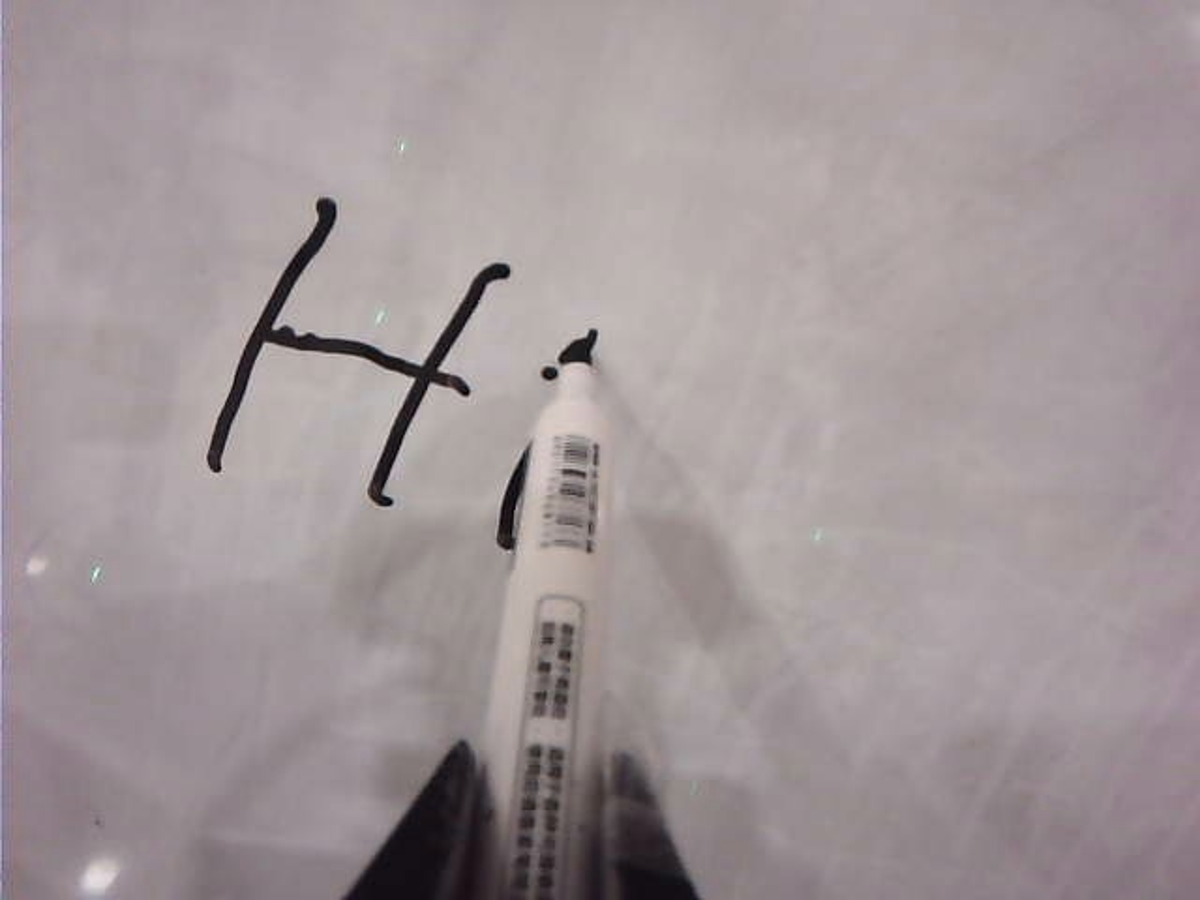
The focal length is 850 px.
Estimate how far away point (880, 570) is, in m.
0.168
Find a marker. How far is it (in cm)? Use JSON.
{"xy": [539, 758], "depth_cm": 9.4}
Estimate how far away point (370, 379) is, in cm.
17.2
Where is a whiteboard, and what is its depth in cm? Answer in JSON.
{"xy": [872, 244], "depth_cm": 15.1}
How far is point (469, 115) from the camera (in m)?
0.155
